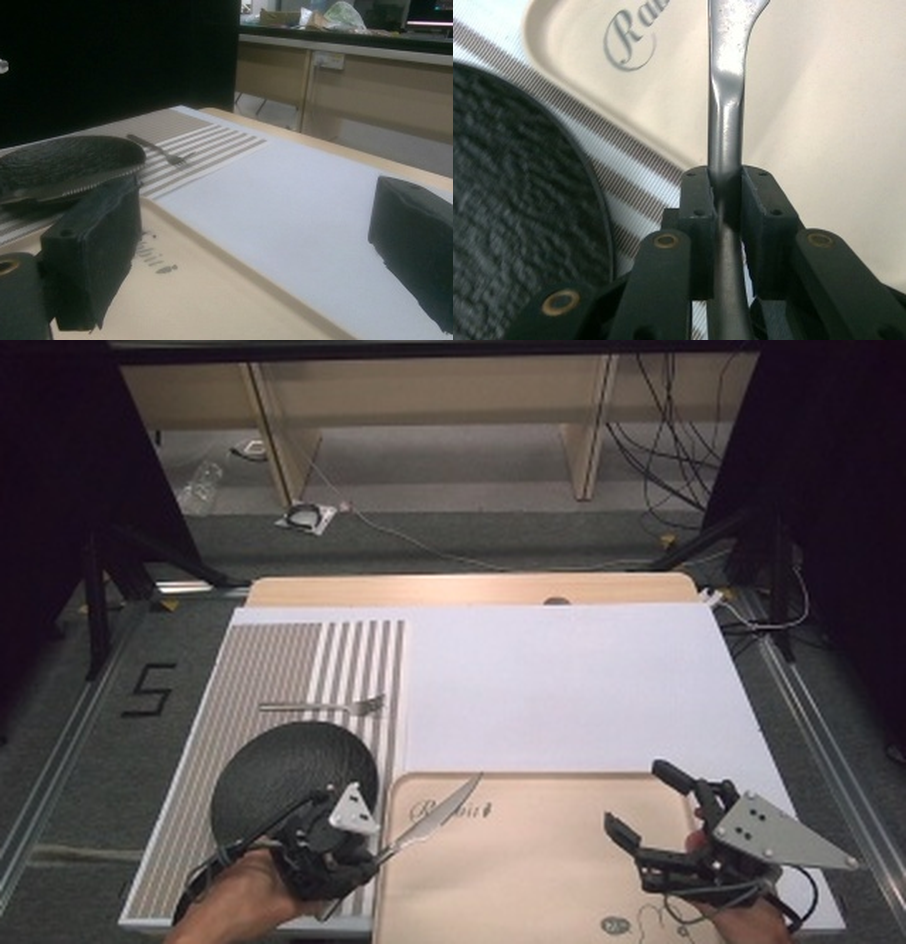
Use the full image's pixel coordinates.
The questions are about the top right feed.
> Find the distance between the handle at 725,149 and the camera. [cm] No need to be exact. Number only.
9
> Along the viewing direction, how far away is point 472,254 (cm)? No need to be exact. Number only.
16
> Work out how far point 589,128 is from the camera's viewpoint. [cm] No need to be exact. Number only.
18
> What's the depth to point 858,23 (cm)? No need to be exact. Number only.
18
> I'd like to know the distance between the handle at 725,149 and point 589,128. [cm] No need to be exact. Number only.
11
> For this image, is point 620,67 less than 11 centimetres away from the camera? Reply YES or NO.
NO
